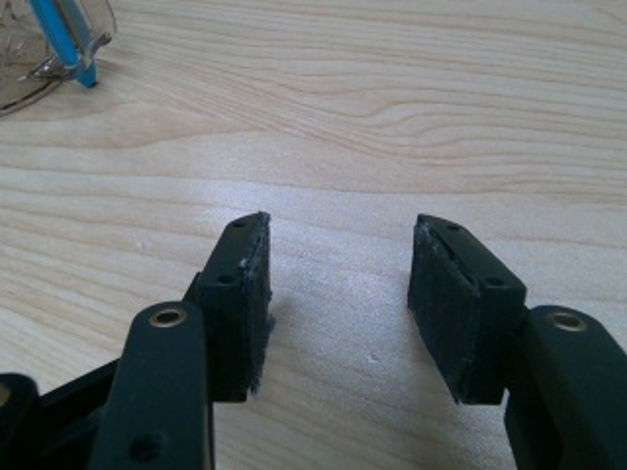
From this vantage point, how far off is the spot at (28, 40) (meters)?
0.151 m.

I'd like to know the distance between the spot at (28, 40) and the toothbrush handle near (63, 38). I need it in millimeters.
17 mm.

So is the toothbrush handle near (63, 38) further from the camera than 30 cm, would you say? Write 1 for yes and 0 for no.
0

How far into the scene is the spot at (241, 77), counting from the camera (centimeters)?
16.3 cm.

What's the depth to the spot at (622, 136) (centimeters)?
13.2 cm.

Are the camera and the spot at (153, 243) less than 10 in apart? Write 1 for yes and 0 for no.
1

